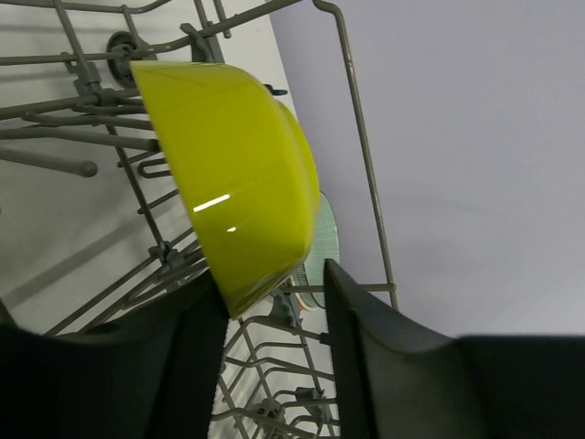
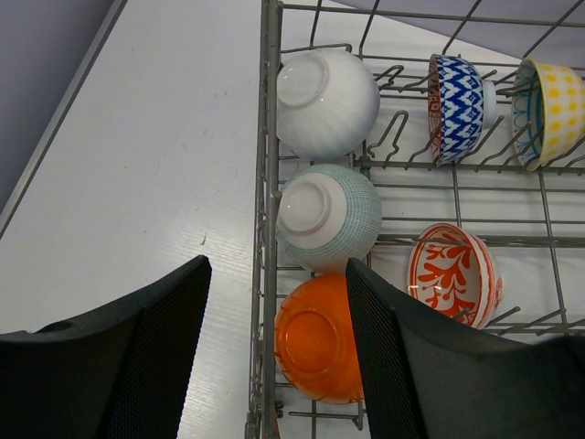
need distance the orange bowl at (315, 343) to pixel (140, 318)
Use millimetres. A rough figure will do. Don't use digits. Two hundred twenty-five millimetres.
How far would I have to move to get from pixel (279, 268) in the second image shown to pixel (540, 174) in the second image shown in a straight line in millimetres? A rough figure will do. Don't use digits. Three hundred forty-five millimetres.
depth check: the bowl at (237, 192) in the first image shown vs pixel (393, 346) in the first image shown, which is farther The bowl at (237, 192) in the first image shown.
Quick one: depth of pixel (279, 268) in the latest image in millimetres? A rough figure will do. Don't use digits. Three hundred ninety-five millimetres.
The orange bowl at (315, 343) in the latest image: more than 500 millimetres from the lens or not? No.
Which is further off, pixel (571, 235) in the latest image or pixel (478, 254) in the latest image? Pixel (571, 235) in the latest image.
